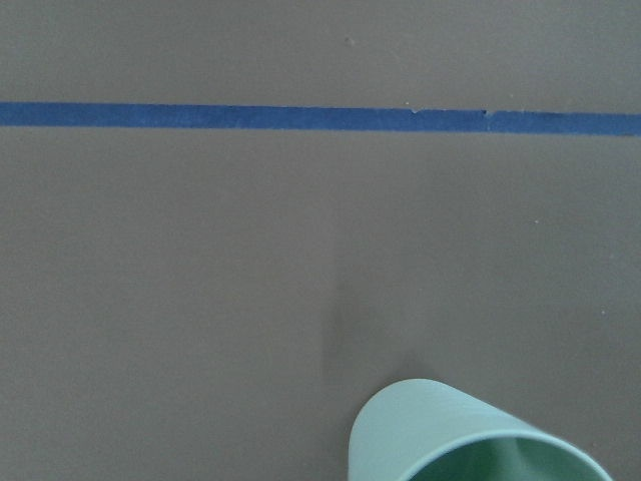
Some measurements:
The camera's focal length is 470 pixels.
Camera-to-point column 211, row 350 range? [centimeters]
19.2cm.
Report the point-to-point distance between point column 211, row 350 and point column 380, row 297. [centimeters]
7.3cm.
Checking: how far is point column 583, row 439 from my camera right now? [centimeters]
20.2cm.
